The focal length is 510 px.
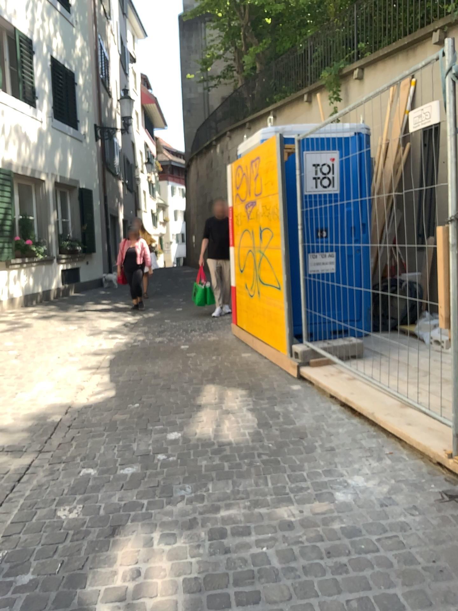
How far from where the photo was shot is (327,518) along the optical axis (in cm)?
234

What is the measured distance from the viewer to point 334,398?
154 inches

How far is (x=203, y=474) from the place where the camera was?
2834 mm

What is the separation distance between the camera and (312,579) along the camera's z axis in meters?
1.93

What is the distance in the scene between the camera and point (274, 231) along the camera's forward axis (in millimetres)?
4879

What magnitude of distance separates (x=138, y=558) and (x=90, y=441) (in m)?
1.38

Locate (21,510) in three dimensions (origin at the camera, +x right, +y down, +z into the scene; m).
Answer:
(-1.04, 1.03, 2.56)

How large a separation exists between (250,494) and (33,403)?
92.7 inches

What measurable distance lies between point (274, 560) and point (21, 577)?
1.01m

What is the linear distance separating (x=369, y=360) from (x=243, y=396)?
1.12m

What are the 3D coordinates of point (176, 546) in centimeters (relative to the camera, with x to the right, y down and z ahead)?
(-23, 103, 219)

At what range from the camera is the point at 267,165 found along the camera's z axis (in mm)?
4750

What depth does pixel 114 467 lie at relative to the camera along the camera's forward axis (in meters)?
2.98

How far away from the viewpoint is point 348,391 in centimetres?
375

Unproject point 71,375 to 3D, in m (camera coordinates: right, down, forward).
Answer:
(-1.54, 0.69, 4.99)

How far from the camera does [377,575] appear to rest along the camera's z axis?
1.94 meters

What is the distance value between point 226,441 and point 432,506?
4.27 ft
